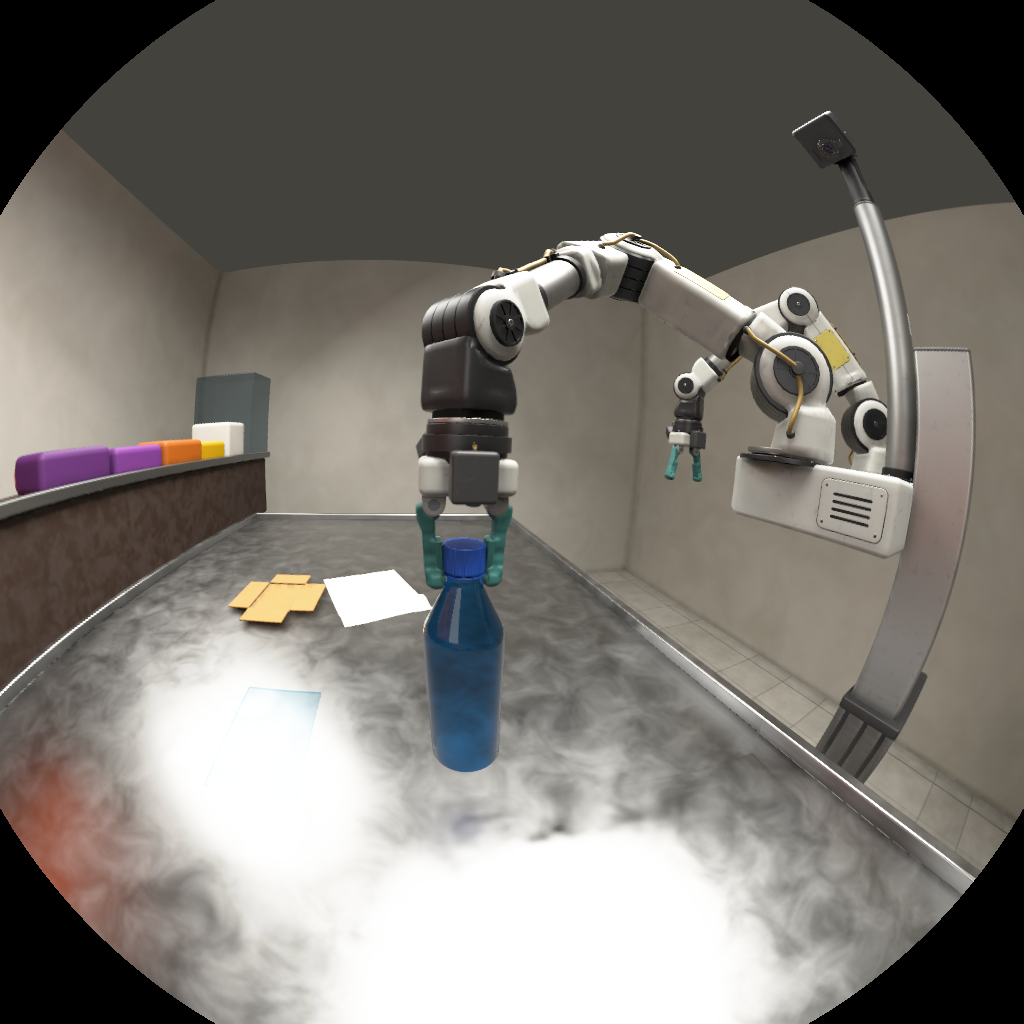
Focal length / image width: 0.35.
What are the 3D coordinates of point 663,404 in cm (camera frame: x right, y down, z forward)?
(133.9, -95.0, 286.1)

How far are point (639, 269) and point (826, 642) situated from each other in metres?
2.156

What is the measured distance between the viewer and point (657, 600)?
2.754m

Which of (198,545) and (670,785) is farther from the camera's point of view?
(198,545)

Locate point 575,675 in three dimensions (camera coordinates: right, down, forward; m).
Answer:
(0.093, 0.241, 0.482)

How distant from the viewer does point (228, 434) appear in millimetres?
1307

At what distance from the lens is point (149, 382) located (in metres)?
1.359

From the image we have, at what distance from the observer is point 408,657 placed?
498 mm

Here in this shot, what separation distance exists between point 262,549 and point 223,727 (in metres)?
0.751

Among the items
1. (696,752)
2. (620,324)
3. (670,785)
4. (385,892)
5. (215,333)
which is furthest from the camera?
(620,324)

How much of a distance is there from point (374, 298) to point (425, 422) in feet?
3.719

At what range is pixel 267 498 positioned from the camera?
7.935ft

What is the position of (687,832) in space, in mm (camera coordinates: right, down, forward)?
(163, 298, 206)

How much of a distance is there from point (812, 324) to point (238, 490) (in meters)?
2.037

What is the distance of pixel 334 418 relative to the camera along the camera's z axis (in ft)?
8.089

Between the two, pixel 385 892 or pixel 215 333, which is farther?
pixel 215 333

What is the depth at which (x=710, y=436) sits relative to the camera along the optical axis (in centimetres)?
234.8

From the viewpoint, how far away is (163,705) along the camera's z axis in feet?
0.827

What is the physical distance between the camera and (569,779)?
29.2 centimetres

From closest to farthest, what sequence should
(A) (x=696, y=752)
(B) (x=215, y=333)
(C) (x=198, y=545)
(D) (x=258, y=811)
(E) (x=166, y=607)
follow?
1. (D) (x=258, y=811)
2. (A) (x=696, y=752)
3. (E) (x=166, y=607)
4. (C) (x=198, y=545)
5. (B) (x=215, y=333)

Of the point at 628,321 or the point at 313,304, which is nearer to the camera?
the point at 313,304

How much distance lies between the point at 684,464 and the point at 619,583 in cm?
121.8

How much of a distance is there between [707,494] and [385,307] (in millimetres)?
2886
